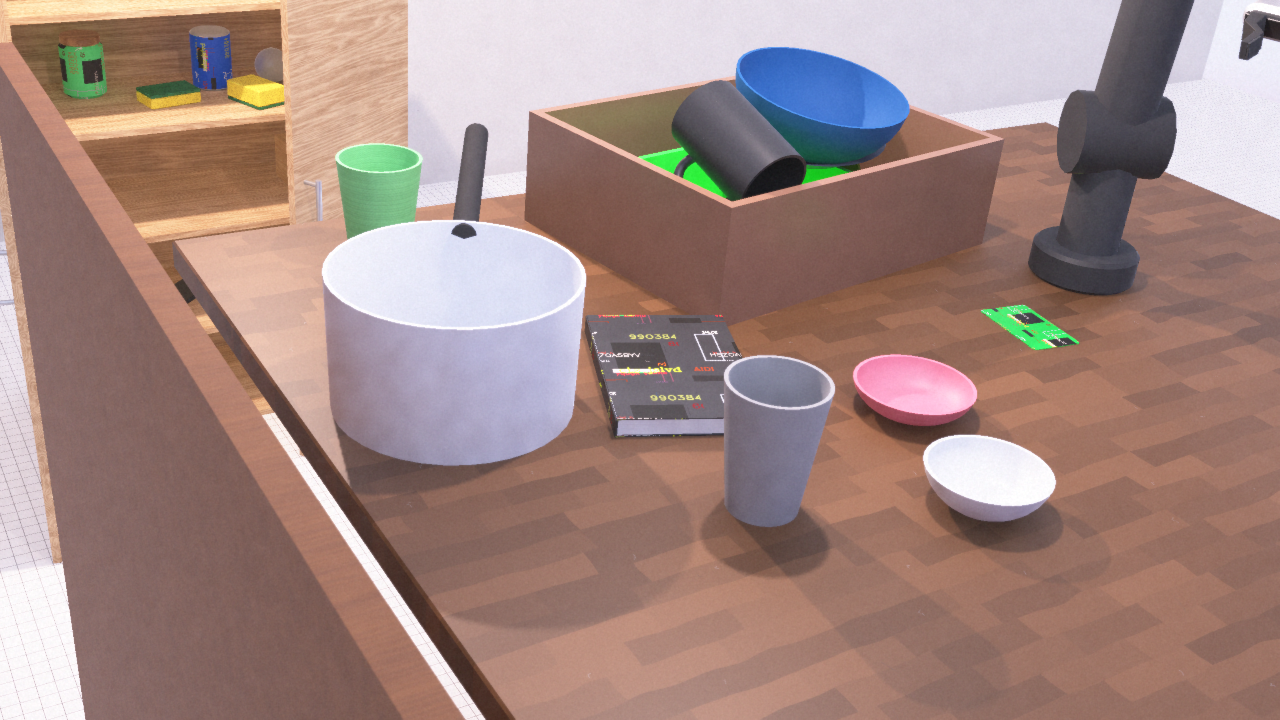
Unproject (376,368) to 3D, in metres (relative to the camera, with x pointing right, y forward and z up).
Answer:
(-0.190, 0.980, -0.006)

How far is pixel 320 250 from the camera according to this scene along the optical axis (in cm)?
133.0

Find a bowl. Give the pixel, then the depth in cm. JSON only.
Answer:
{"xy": [914, 389], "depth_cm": 116.3}

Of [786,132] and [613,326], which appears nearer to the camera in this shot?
[613,326]

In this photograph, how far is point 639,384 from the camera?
3.633ft

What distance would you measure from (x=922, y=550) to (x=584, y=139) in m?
0.566

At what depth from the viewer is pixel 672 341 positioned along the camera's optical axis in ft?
3.873

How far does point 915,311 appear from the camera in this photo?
131.6 cm

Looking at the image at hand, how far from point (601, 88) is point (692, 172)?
2.793 m

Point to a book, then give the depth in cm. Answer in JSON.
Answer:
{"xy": [662, 372], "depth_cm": 112.9}

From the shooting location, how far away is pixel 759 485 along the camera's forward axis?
3.118 feet

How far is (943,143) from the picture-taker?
147.8cm

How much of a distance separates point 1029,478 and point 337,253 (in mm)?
558

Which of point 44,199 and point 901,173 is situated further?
point 901,173

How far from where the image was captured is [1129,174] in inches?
53.04

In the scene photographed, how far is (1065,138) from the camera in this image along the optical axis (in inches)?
53.99

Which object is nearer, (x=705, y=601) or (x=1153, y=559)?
(x=705, y=601)

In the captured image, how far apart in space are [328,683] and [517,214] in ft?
3.043

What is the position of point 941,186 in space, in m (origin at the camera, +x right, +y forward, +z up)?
(0.309, 1.389, 0.178)
